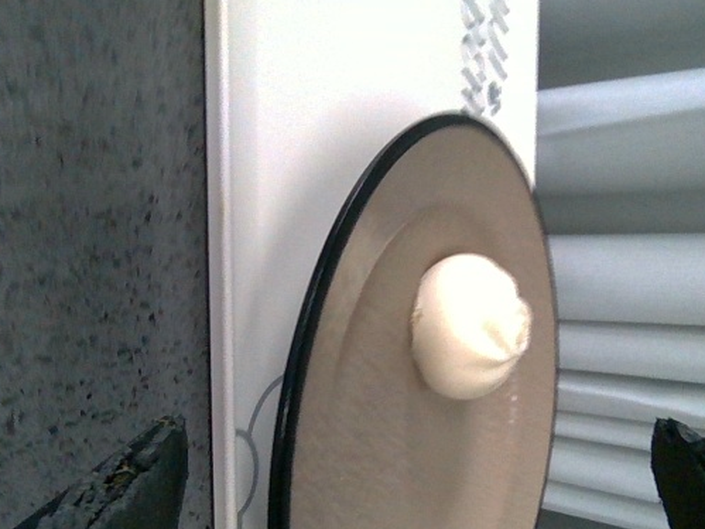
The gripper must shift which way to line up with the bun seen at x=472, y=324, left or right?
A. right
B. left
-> A.
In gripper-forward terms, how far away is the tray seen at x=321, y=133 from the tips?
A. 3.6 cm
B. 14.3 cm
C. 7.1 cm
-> B.
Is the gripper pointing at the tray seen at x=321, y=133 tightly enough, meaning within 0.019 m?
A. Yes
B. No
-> B.
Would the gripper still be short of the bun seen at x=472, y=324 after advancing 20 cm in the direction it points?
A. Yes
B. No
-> B.
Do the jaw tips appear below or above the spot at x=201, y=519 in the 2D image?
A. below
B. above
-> B.
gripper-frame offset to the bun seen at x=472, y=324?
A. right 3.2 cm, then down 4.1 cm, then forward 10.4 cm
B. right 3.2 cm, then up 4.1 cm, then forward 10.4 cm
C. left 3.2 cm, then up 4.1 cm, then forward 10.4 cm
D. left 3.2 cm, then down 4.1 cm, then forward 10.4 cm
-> A.
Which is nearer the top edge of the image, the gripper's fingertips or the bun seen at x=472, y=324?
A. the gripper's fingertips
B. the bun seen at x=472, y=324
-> B.
